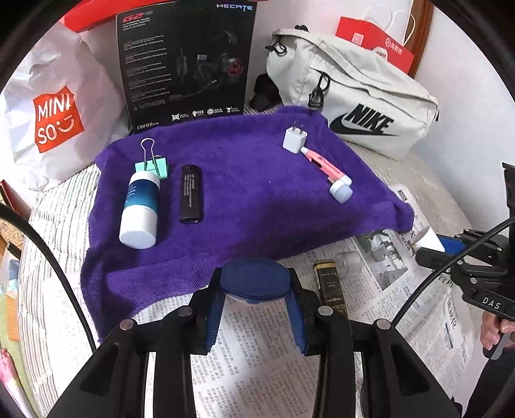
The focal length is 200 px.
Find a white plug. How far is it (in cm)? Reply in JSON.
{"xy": [294, 138], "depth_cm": 25.9}
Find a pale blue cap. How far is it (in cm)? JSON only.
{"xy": [341, 191], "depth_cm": 21.7}
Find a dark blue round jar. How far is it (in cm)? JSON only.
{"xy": [253, 278], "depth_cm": 10.0}
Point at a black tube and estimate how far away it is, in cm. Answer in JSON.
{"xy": [191, 193], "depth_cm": 19.8}
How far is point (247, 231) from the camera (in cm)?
19.1
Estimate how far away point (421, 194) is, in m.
0.283
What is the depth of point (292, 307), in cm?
9.1
